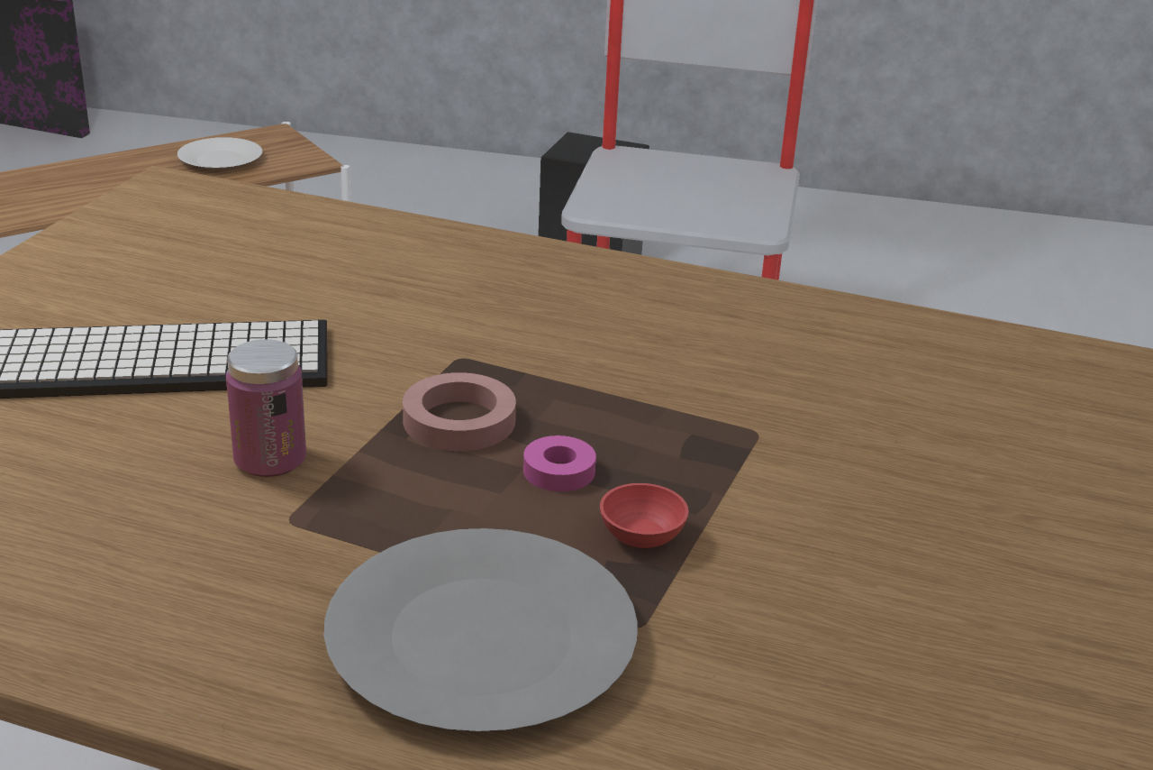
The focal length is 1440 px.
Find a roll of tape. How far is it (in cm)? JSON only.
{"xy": [558, 473], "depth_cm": 135.9}
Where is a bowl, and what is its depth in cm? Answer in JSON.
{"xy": [643, 514], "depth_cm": 132.8}
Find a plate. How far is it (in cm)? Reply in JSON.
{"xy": [480, 629], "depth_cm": 118.1}
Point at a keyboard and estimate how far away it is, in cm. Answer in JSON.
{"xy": [144, 357], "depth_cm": 152.1}
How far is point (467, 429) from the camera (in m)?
1.410
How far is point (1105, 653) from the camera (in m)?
1.197
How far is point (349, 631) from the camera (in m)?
1.157
